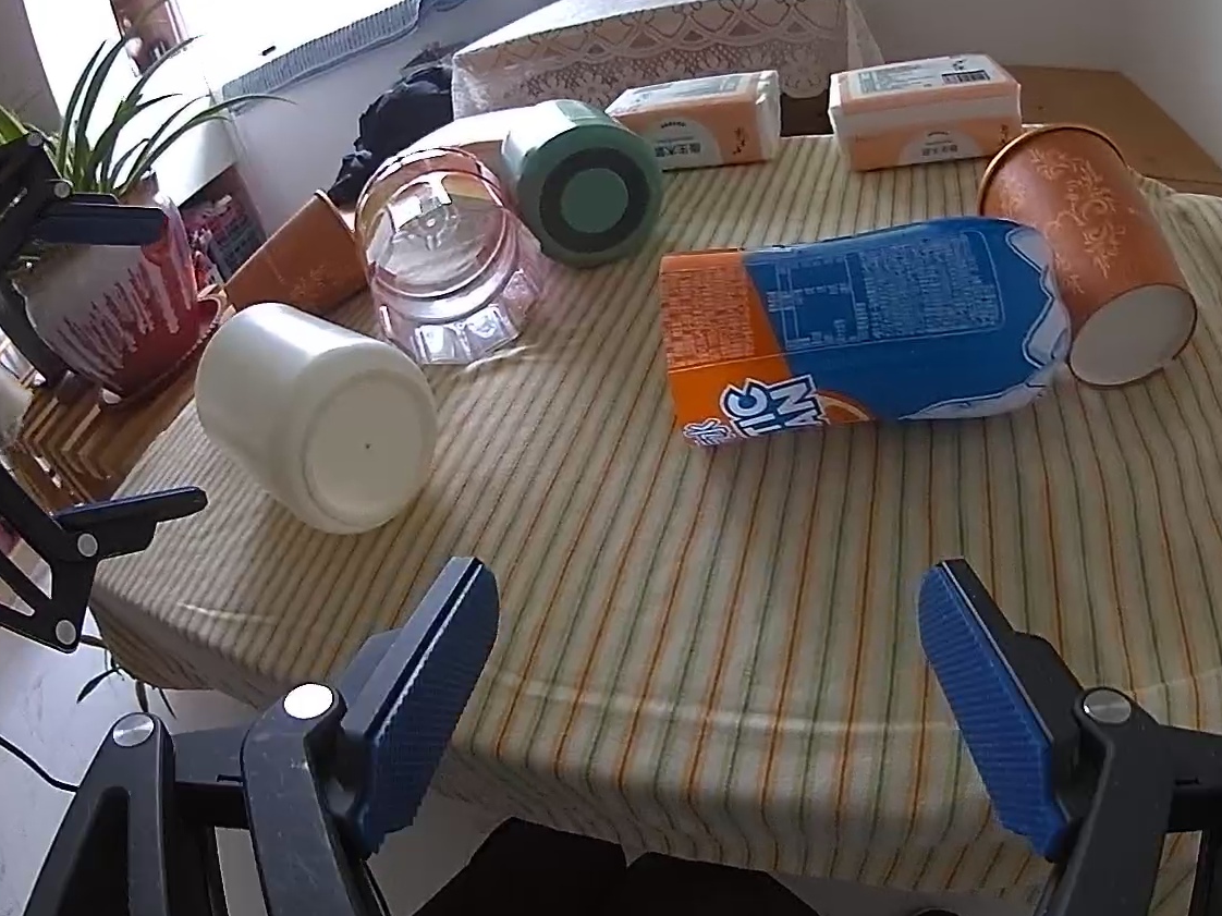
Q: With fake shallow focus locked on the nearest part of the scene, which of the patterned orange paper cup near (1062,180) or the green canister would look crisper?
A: the patterned orange paper cup
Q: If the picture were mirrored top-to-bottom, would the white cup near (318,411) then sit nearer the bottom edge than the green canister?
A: no
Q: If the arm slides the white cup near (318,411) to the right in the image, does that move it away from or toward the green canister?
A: toward
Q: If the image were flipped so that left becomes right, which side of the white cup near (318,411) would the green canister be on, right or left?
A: left
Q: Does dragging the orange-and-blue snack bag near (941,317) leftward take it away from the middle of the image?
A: no
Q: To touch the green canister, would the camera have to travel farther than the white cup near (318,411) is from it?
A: yes
